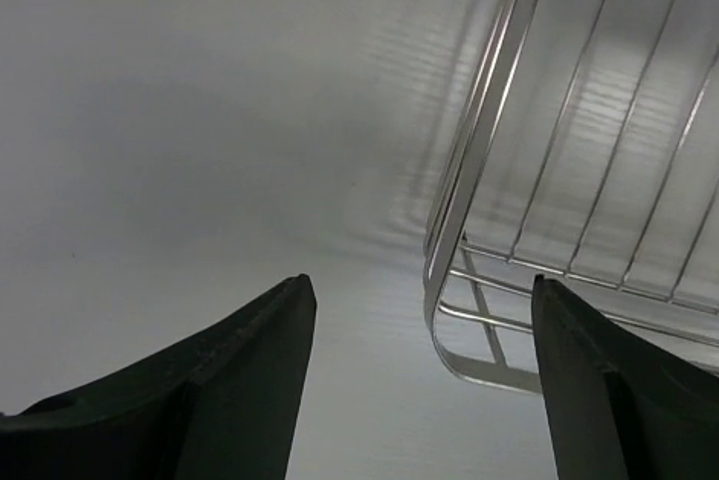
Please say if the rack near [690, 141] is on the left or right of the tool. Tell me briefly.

right

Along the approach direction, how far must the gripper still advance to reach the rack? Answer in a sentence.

That'd be 13.9 centimetres.

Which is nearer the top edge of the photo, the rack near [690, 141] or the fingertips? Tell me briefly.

The rack near [690, 141] is closer to the top edge than the fingertips.

